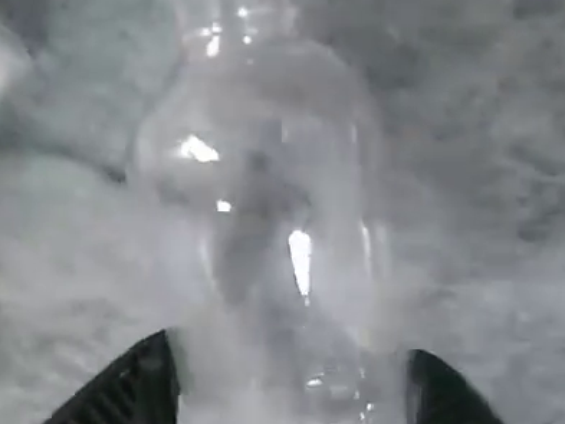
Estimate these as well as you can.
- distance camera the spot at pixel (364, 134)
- Approx. 127 mm.
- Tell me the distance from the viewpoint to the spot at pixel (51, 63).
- Approx. 125 mm.
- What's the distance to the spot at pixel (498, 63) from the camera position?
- Approx. 125 mm.
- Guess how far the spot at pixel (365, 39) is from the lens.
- Approx. 123 mm.
